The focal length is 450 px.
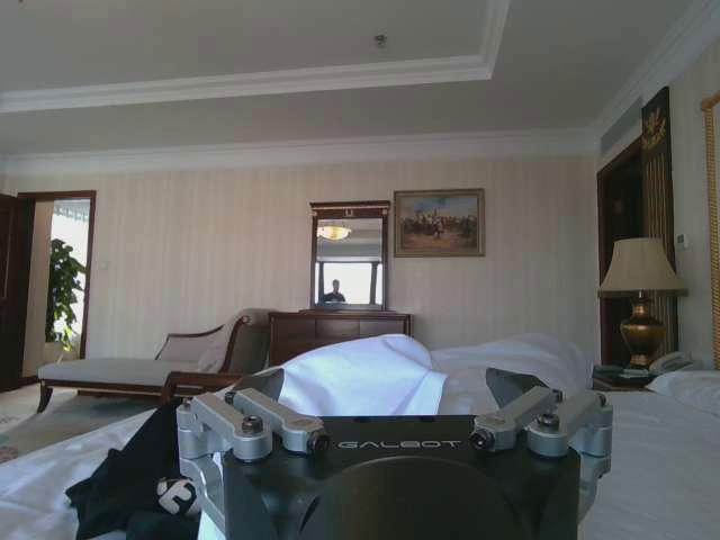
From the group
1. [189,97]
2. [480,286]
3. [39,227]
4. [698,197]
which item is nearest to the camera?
[698,197]

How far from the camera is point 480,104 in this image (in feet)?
11.173

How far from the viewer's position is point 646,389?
73.50 inches

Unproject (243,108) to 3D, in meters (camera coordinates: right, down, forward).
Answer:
(-0.934, -1.319, 3.499)

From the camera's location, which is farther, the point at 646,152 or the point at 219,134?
the point at 219,134

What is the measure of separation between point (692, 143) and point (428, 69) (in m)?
1.655

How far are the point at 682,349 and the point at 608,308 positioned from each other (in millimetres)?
1123

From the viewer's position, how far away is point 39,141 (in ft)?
13.802

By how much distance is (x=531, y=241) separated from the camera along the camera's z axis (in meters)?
3.821

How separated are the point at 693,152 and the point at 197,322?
13.155 feet

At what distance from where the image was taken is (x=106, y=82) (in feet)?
11.042

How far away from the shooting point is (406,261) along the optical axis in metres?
3.986

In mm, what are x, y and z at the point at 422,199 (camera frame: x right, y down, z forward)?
(548, -679, 3996)

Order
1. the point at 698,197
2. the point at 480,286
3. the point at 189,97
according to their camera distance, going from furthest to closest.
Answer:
the point at 480,286, the point at 189,97, the point at 698,197

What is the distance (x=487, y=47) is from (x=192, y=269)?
3.184 metres

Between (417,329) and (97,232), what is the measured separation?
337.1cm

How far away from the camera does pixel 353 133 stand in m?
3.981

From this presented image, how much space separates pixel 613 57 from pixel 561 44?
1.327ft

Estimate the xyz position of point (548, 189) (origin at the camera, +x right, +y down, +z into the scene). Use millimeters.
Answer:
(1621, -742, 3833)

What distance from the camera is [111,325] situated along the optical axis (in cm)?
438.4

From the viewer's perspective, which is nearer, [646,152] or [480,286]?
[646,152]

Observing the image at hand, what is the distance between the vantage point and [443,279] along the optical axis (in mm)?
3918

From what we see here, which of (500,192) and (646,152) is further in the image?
(500,192)
